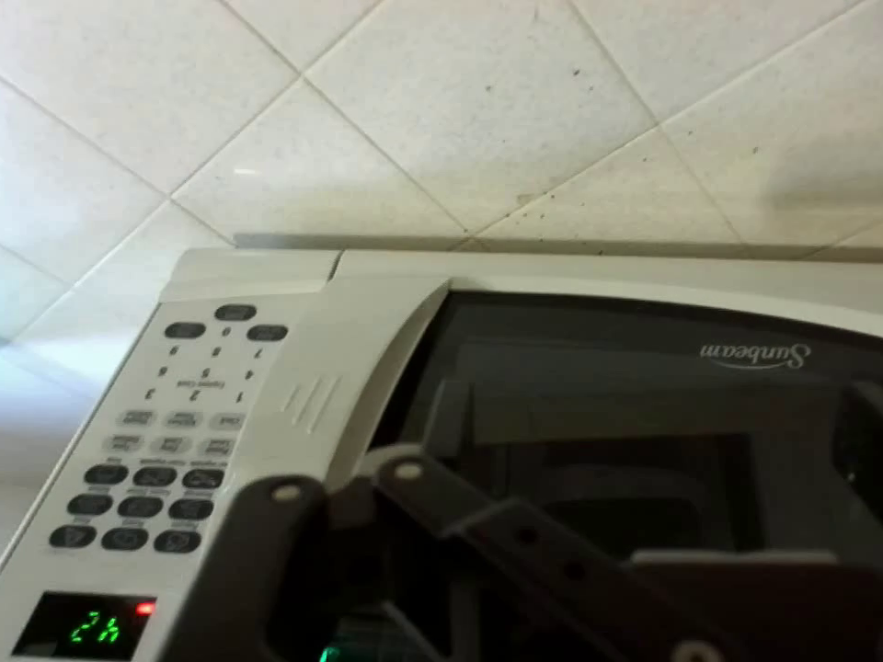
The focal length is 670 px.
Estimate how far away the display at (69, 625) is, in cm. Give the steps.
Actual size: about 3.7 cm
Edges: (28, 624), (143, 629)
Size in pixels = sqrt((143 - 28)^2 + (629 - 624)^2) = 115 px
Depth = focal length * actual size / size in pixels = 670 * 3.7 / 115 = 21.6 cm
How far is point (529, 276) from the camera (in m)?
0.307
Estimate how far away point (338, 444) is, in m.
0.224
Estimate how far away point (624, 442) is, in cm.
26.5
